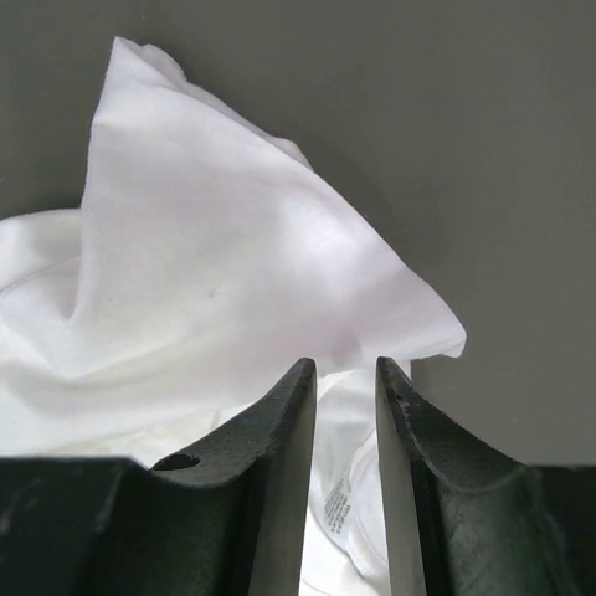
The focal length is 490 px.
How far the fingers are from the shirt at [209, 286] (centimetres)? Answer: About 6.0 centimetres
